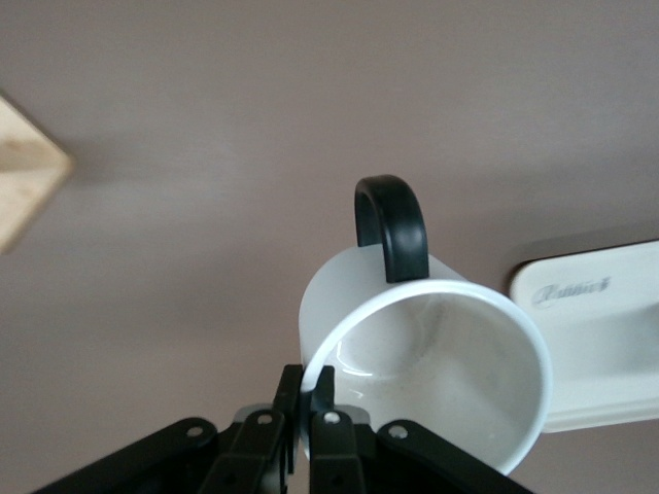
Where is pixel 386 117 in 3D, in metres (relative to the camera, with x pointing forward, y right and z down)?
(0.441, 0.060, -0.148)

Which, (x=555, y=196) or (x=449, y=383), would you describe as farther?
(x=555, y=196)

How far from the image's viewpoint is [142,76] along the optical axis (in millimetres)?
439

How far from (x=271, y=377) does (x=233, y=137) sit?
0.963 feet

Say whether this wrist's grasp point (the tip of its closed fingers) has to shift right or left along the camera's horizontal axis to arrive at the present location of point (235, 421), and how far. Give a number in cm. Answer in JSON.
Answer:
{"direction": "left", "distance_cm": 2.0}

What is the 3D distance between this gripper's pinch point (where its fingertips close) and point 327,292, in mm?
46

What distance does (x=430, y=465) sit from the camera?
0.10 metres

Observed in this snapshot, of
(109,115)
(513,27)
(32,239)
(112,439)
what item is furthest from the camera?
(112,439)

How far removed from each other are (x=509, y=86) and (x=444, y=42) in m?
0.09

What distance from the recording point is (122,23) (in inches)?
16.90

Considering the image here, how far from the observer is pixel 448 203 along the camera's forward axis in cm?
45.6

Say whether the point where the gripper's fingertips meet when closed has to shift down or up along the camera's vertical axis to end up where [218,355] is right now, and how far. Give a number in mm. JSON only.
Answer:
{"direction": "down", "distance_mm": 68}

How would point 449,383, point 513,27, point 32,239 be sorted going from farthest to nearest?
1. point 32,239
2. point 513,27
3. point 449,383

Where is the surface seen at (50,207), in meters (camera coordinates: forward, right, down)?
(0.469, -0.334, -0.052)

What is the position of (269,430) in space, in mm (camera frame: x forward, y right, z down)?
(114, -18, 52)

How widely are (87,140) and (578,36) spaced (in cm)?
55.3

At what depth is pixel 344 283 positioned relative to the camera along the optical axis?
0.17 meters

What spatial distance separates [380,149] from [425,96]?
0.07 m

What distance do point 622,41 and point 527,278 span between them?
0.27 m

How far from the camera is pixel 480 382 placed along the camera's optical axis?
0.18m

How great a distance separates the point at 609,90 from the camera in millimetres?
429

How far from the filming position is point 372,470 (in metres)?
0.11

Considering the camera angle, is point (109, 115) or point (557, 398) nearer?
point (109, 115)

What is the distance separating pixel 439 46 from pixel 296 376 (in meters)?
0.40

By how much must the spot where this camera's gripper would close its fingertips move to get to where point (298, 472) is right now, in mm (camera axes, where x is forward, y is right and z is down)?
(366, -36, 234)

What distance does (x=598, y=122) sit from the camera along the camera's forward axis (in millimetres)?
436

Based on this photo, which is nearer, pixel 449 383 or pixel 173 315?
pixel 449 383
